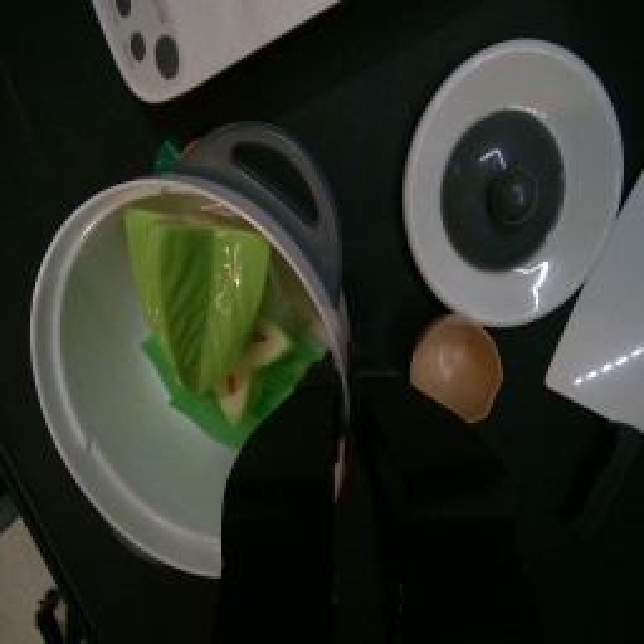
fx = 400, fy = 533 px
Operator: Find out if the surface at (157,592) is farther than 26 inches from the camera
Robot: no
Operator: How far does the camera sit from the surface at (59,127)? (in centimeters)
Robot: 22.1 centimeters
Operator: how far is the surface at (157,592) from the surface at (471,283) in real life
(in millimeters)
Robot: 265 millimeters
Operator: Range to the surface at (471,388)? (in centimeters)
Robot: 22.0 centimeters
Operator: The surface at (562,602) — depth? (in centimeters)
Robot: 24.4 centimeters
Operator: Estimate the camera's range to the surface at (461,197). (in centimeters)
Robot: 20.1 centimeters
